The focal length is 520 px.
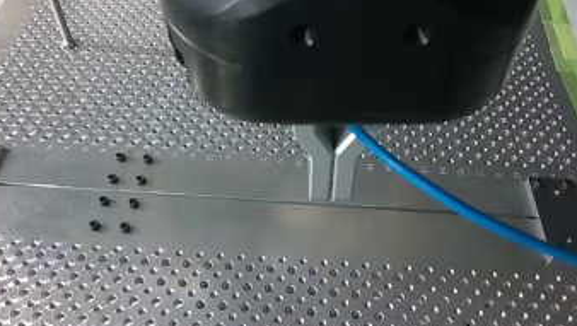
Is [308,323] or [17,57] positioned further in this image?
[17,57]

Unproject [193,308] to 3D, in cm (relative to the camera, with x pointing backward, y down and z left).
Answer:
(-46.5, 13.0, 8.5)

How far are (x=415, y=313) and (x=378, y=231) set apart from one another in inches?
3.52

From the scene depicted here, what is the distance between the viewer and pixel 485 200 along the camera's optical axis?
54.8 centimetres

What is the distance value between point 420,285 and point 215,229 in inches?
8.07

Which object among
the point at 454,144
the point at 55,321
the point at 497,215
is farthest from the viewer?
the point at 454,144

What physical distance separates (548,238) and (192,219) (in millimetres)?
355

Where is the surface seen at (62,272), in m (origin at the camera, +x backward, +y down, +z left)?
(-0.486, 0.102, 0.210)

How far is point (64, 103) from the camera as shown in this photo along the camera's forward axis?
2.078 ft

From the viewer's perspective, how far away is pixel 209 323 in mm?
456

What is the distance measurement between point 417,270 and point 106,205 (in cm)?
31.8

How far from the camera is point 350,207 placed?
1.776 ft

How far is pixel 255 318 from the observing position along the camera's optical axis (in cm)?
46.3

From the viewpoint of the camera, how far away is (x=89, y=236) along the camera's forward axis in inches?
20.17

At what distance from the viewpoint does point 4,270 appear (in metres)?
0.49

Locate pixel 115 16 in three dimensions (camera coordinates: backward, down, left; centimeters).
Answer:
(-75.1, -21.1, 24.9)

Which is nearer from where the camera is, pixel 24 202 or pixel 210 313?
pixel 210 313

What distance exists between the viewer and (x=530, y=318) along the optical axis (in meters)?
0.46

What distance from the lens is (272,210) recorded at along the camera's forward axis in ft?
1.75

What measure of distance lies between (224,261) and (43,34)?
0.45 metres

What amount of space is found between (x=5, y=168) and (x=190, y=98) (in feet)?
0.71

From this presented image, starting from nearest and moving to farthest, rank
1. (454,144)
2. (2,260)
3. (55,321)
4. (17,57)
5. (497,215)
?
(55,321)
(2,260)
(497,215)
(454,144)
(17,57)

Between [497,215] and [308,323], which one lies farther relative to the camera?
[497,215]
